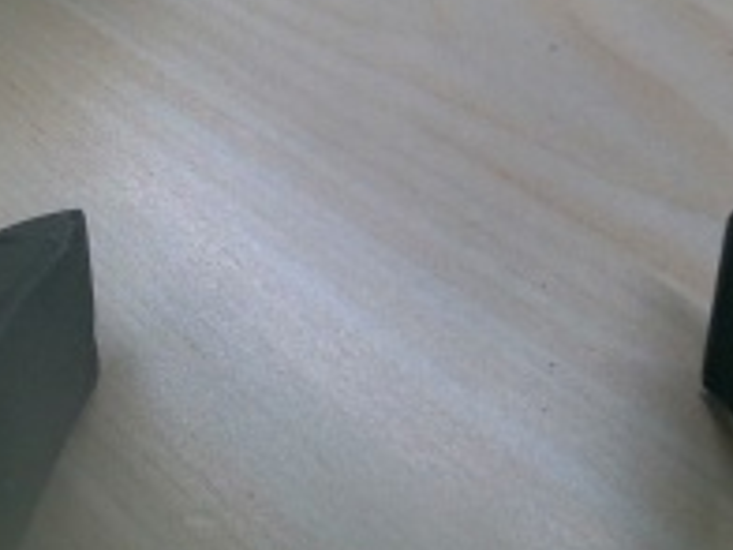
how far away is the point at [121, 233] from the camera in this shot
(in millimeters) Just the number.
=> 112
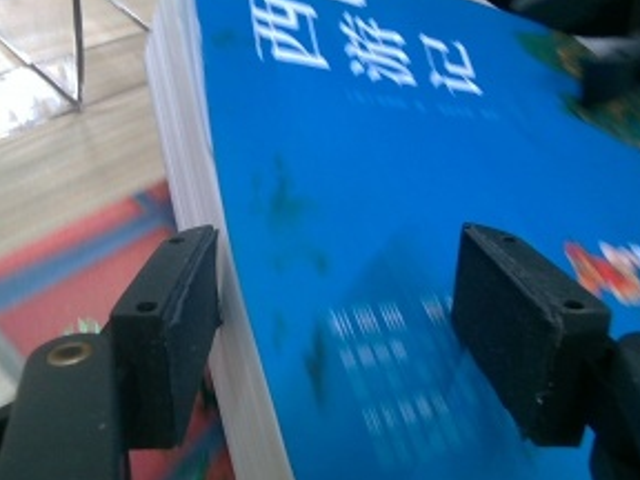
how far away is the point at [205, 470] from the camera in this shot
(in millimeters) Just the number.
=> 113
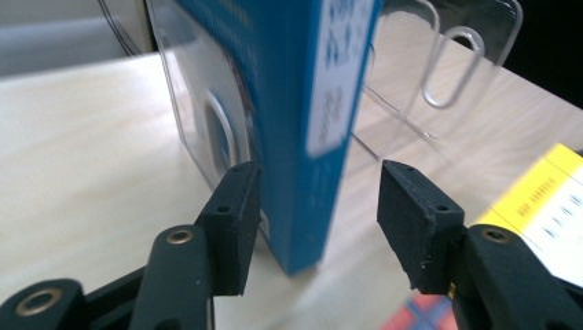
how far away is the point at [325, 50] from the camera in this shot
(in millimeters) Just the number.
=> 97
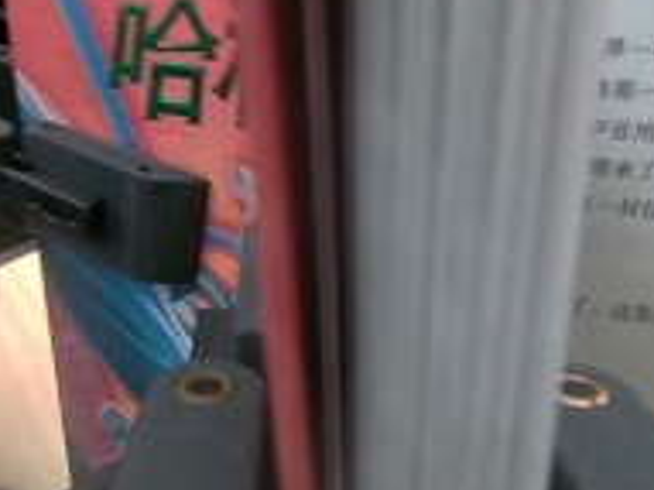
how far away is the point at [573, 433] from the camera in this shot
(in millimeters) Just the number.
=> 73
